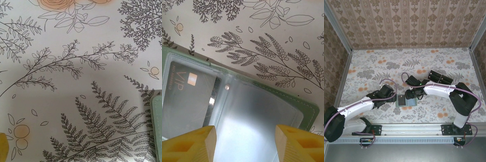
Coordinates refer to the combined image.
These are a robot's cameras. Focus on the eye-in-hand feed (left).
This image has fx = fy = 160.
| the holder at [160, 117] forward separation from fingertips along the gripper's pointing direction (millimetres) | 35 |
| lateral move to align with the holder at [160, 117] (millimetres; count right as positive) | 61 |
